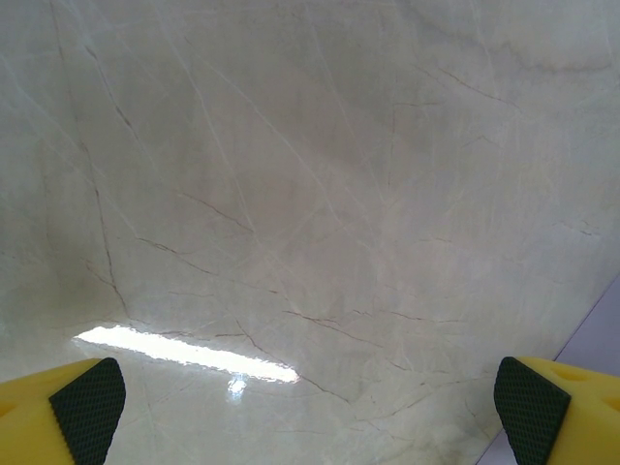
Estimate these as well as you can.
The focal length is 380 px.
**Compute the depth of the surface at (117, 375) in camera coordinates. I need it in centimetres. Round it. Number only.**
9

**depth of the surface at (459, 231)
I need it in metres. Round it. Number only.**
0.15

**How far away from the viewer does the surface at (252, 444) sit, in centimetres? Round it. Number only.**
14

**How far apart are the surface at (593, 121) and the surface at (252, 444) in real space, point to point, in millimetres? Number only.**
196

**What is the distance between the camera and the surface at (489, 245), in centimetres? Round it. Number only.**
16

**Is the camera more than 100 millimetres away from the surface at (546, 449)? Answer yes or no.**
no

